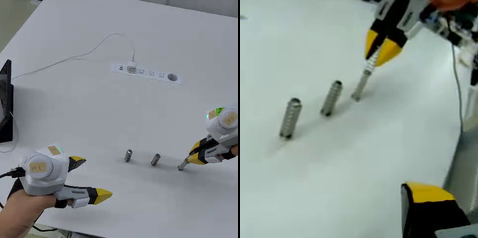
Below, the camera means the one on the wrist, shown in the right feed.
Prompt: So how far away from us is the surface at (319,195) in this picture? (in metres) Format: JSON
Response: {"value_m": 0.207}

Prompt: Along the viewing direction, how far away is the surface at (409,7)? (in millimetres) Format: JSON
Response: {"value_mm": 274}

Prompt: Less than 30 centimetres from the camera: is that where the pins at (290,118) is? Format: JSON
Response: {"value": true}

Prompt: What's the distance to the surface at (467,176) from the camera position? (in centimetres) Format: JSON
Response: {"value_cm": 33.6}

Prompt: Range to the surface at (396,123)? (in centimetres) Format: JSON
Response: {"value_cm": 36.2}

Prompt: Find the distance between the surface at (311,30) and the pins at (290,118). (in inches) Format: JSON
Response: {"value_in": 16.0}

